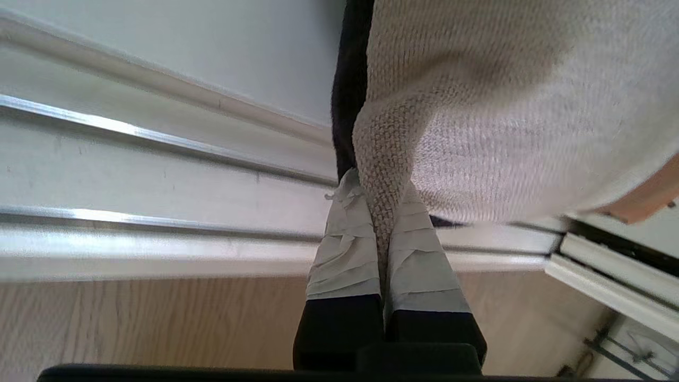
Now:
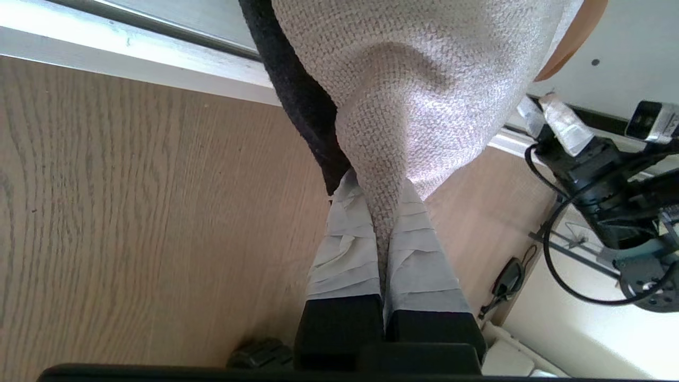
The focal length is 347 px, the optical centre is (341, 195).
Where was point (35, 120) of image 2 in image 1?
[137, 291]
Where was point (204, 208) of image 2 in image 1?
[266, 348]
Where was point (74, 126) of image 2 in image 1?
[168, 290]
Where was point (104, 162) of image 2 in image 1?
[186, 318]
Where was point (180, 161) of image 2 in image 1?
[253, 309]
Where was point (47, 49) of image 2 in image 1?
[170, 269]
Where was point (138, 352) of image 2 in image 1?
out of view
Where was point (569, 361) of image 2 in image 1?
out of view
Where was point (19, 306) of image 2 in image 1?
out of view
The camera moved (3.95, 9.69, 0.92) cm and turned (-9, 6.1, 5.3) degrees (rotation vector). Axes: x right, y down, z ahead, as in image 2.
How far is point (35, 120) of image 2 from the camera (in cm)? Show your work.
In image 1: (137, 291)
Lens distortion: small
With the camera's turn undone = (137, 291) rotated by (9, -6.1, -5.3) degrees = (100, 259)
Shift in y = 259 - 120 = 139 px
Pixels from centre = 259 - 195 = 64 px
Depth = (focal length × move down - pixels from centre × move ahead) / shift = (347 × 9.69 - 64 × 0.92) / 139 = (3362.43 - 58.88) / 139 = 3303.55 / 139 = 23.8 cm
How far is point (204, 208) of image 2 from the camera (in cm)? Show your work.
In image 1: (266, 348)
Lens distortion: small
With the camera's turn undone = (266, 348) rotated by (9, -6.1, -5.3) degrees = (243, 297)
Shift in y = 297 - 208 = 89 px
Pixels from centre = 297 - 195 = 102 px
Depth = (focal length × move down - pixels from centre × move ahead) / shift = (347 × 9.69 - 102 × 0.92) / 89 = (3362.43 - 93.84) / 89 = 3268.59 / 89 = 36.7 cm
